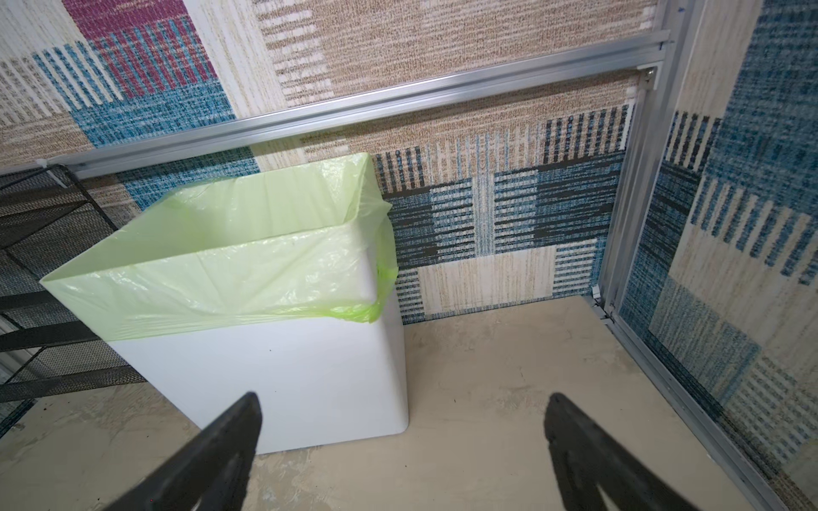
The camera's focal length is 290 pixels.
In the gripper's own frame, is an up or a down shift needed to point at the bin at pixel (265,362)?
down
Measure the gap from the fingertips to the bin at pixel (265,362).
0.265 m
